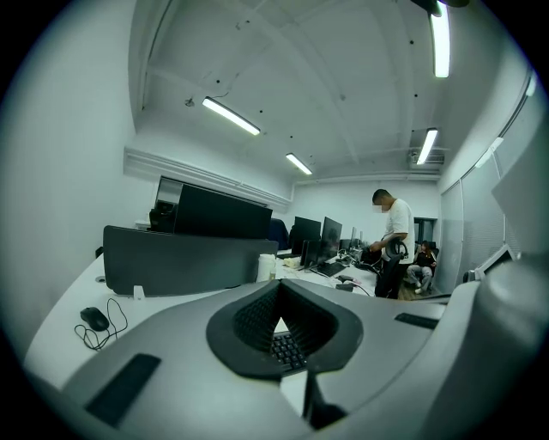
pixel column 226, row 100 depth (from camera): 6.9 feet
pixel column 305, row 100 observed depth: 6.6 feet
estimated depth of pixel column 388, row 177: 10.0 feet
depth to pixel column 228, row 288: 1.9 feet
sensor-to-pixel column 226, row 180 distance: 10.3 feet
